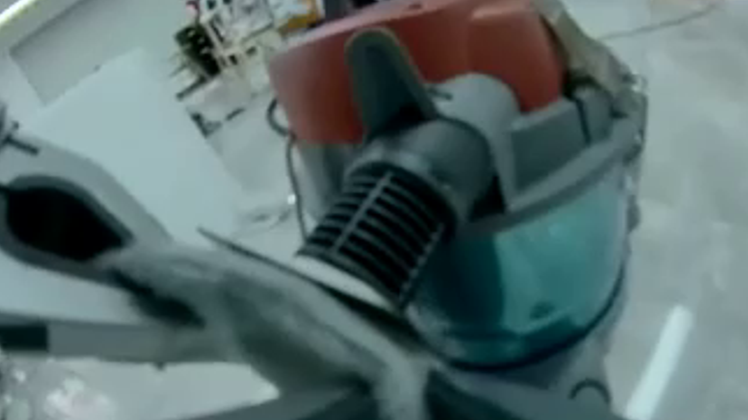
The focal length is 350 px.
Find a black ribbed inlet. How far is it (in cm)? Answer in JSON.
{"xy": [382, 233], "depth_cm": 12.9}
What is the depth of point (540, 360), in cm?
32.5
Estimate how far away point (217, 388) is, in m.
0.56
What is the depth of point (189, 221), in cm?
91.7
